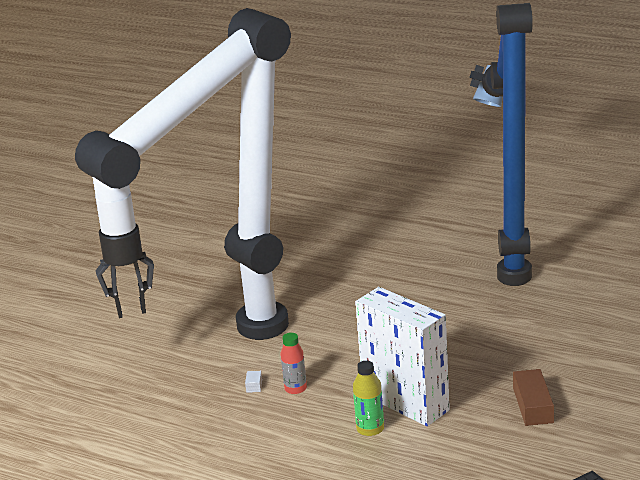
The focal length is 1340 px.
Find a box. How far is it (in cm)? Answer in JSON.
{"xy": [405, 353], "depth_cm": 247.1}
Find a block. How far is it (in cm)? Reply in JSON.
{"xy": [533, 397], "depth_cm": 249.9}
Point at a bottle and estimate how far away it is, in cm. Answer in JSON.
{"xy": [368, 400], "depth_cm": 246.5}
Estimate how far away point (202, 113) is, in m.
3.896
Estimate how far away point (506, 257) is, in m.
2.917
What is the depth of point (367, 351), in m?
2.551
